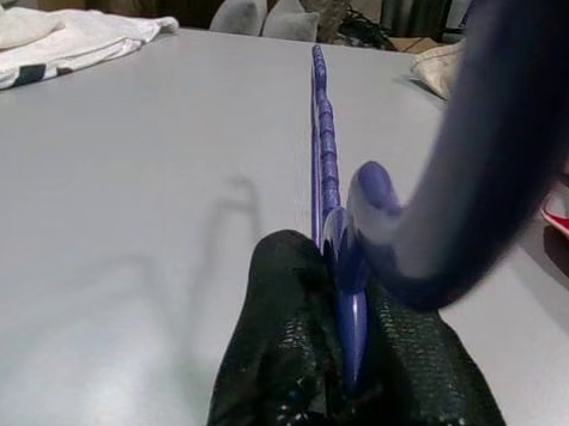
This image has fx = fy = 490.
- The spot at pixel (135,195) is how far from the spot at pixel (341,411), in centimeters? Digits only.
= 28.1
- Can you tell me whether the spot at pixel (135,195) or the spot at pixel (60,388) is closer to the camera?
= spot at pixel (60,388)
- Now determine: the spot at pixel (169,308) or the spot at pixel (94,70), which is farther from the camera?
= spot at pixel (94,70)
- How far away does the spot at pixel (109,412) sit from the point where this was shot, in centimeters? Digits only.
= 18.5
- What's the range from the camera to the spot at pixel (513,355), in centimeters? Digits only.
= 22.9
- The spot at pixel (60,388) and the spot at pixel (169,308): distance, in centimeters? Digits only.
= 5.9
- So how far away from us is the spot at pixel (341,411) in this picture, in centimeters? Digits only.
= 6.1
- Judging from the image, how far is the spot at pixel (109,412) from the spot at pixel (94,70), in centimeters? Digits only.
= 44.0
